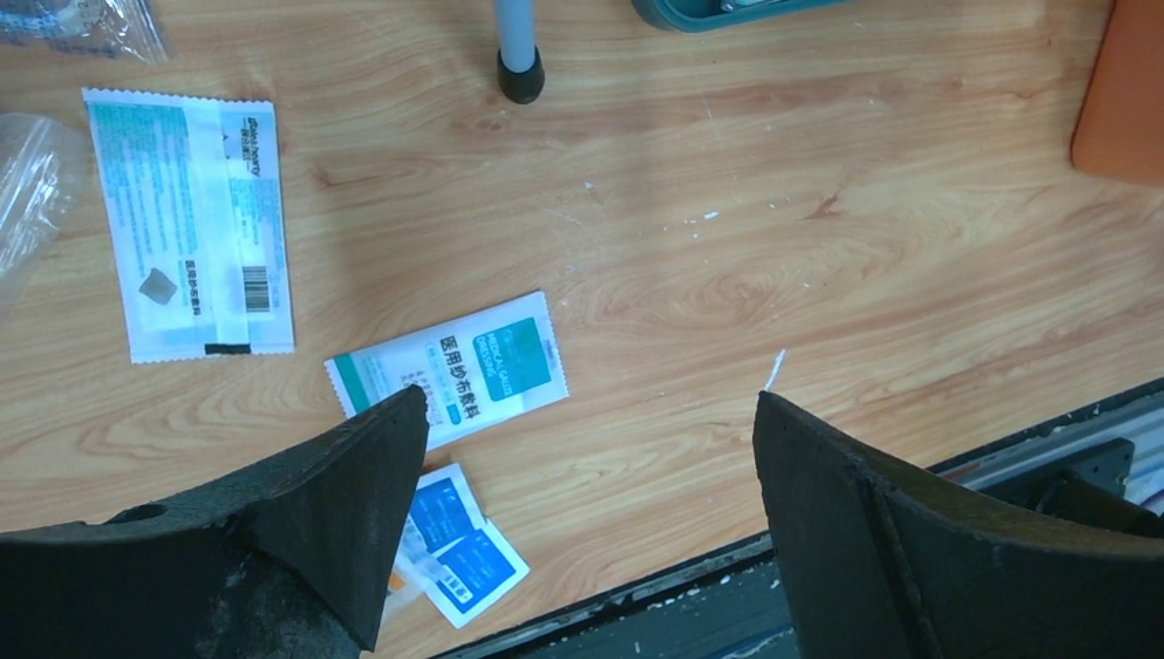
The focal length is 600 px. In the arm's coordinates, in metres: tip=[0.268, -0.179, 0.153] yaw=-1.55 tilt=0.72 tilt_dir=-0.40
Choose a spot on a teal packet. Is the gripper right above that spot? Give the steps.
Teal packet: at (482, 360)
Spot straight below the gripper: (483, 300)
Error right in the picture ≈ -0.002 m
Error up in the picture ≈ -0.029 m
Picture right, in the arm's axes = (cos(yaw), sin(yaw)) = (cos(-1.55), sin(-1.55)) = (0.021, -1.000)
Picture up, in the arm's axes = (-sin(yaw), cos(yaw)) = (1.000, 0.021)
Move = error right * picture right + error up * picture up = -0.002 * (0.021, -1.000) + (-0.029) * (1.000, 0.021) = (-0.029, 0.001) m
New position = tip + move = (0.268, -0.179) + (-0.029, 0.001) = (0.239, -0.178) m
Distance to move = sqrt((-0.029)^2 + 0.001^2) = 0.029 m
Lined up (within 0.02 m)? 0.029 >= 0.02, so no
